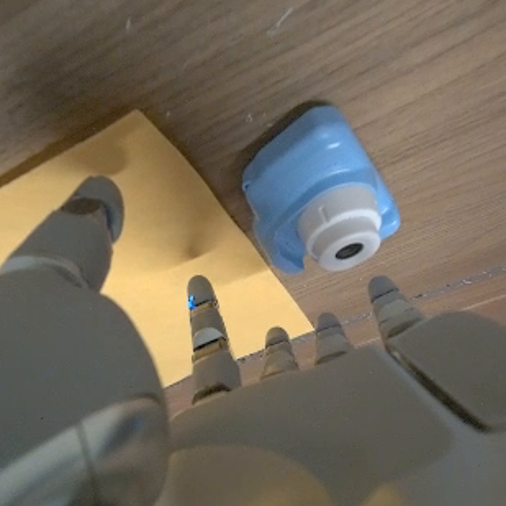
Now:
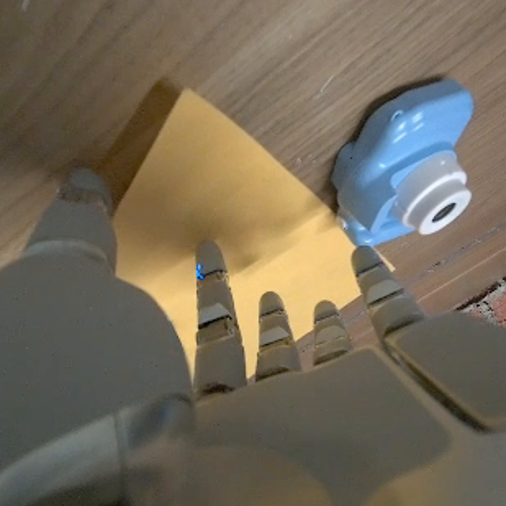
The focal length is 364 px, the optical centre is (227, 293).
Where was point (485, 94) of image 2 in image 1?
[490, 98]
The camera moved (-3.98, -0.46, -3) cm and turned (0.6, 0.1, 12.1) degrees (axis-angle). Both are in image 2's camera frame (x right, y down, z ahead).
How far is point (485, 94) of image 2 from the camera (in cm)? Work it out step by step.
Match in image 1: (490, 98)
Lens distortion: small, but non-square pixels can throw off triangulation
Depth by eye ≈ 19.9 cm
